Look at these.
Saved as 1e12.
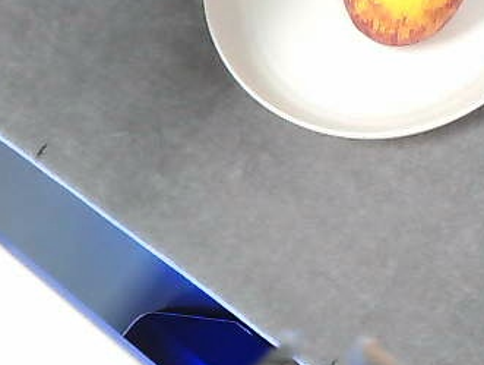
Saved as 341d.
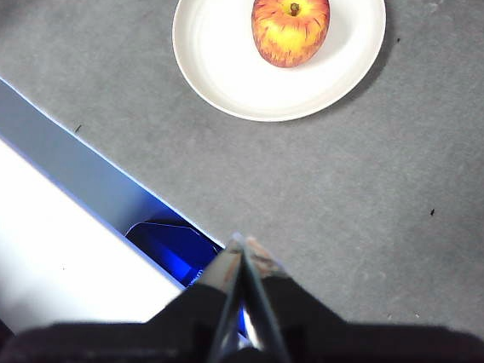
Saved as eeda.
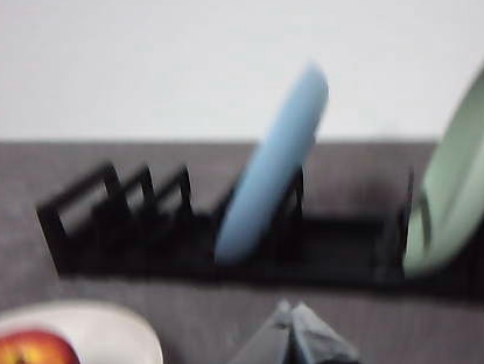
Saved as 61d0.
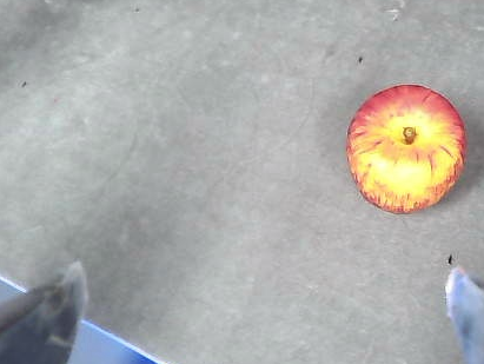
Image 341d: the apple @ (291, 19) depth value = 12 in
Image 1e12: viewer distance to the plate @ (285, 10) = 16 in
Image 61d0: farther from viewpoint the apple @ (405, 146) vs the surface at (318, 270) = The surface at (318, 270)
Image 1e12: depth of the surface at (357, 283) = 14 in
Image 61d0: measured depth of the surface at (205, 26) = 18 in
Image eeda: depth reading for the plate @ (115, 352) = 16 in
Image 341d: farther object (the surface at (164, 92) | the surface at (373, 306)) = The surface at (164, 92)
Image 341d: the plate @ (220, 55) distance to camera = 15 in
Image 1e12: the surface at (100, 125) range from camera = 16 in
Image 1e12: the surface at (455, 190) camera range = 14 in
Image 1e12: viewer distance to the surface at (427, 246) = 13 in
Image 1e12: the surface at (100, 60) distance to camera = 17 in
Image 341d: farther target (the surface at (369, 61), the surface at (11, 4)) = The surface at (11, 4)
